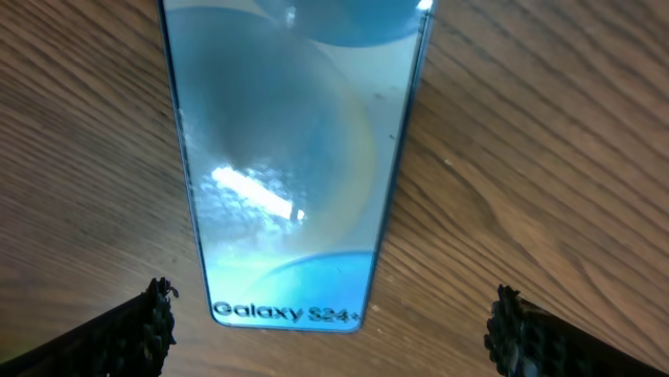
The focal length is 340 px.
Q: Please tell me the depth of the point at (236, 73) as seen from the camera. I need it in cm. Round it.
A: 10cm.
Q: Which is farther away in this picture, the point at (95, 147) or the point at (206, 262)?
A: The point at (206, 262).
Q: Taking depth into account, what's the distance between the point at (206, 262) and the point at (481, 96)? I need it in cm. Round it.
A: 12cm.
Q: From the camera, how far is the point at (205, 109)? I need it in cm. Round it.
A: 11cm.
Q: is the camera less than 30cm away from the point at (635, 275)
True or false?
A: True.
